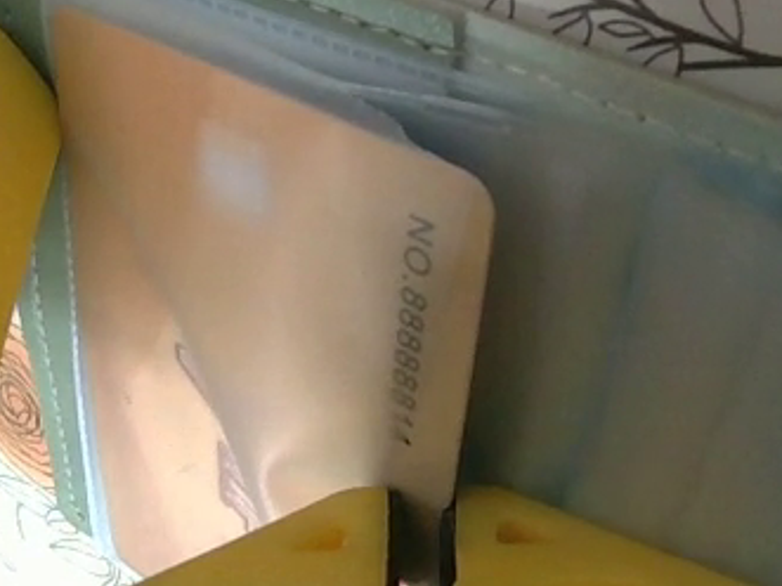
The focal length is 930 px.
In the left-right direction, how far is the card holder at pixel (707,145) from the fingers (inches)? Right 0.8 inches.
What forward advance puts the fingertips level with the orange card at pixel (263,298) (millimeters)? 16 millimeters.
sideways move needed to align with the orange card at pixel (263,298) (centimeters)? Left 1.7 centimeters.
